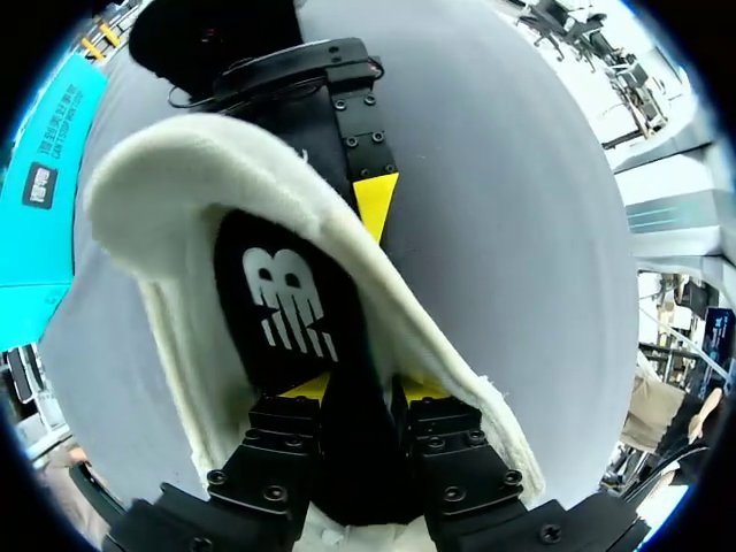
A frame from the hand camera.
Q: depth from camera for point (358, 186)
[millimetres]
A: roughly 98 millimetres
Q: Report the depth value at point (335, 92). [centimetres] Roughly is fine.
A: roughly 9 centimetres
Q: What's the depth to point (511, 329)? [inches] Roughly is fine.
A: roughly 6 inches
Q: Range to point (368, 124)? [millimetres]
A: roughly 94 millimetres
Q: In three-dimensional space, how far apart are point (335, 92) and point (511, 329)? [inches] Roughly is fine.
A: roughly 7 inches
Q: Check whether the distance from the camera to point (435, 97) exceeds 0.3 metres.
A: nope
